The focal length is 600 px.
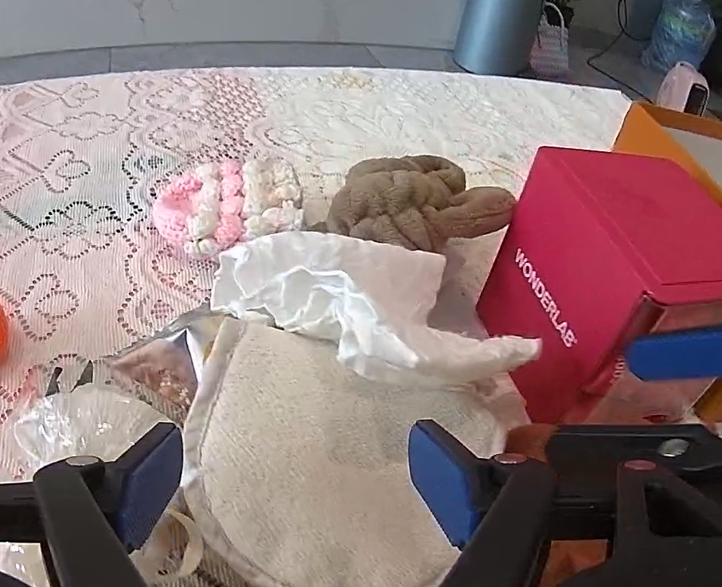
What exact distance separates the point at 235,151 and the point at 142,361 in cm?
24.2

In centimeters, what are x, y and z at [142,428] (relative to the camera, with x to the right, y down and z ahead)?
(-8.3, 5.2, 21.4)

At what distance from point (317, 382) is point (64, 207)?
10.04 inches

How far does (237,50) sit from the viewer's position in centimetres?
161.5

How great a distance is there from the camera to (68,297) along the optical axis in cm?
32.0

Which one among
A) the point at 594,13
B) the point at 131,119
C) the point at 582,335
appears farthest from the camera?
the point at 594,13

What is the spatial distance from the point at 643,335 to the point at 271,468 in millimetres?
167

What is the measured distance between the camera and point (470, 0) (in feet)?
5.530

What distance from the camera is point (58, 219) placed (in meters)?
0.365

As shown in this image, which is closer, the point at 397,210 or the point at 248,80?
the point at 397,210

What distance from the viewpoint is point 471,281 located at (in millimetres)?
393

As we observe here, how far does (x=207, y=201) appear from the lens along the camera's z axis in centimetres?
35.4

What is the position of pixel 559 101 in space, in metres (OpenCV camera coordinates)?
(0.246, -0.231, 0.674)

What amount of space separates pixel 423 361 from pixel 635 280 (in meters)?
0.108

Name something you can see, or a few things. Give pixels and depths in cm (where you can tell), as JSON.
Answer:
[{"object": "red lidded cube", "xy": [626, 270], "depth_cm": 24.3}, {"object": "clear plastic bag", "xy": [85, 425]}, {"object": "open orange box", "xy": [714, 134], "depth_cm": 43.5}, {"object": "tan knotted plush", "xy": [403, 205], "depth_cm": 30.4}, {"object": "lace-covered bench", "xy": [70, 142]}]

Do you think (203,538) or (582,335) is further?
(582,335)

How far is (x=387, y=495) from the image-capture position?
21.9 cm

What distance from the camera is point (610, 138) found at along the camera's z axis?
0.628 m
